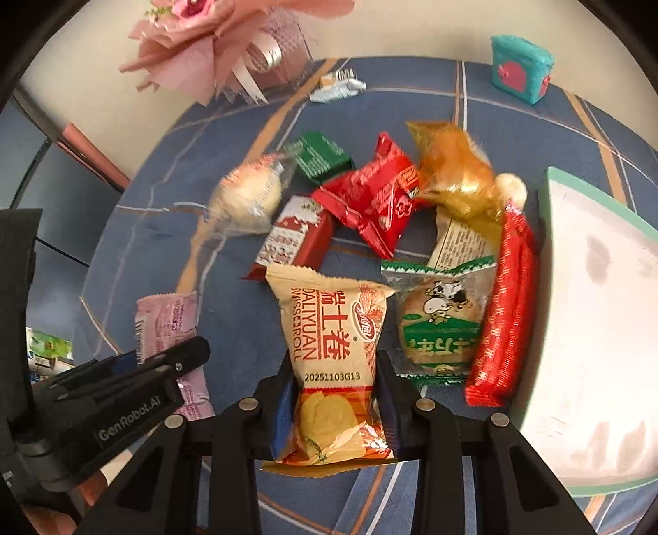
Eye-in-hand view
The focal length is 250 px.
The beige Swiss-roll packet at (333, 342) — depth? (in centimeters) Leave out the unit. 9.7
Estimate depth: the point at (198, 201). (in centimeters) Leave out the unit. 26.8
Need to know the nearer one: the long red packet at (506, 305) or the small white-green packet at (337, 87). long red packet
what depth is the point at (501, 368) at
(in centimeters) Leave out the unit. 11.0
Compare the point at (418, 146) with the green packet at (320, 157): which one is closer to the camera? point at (418, 146)
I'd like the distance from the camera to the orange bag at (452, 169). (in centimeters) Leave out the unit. 13.0
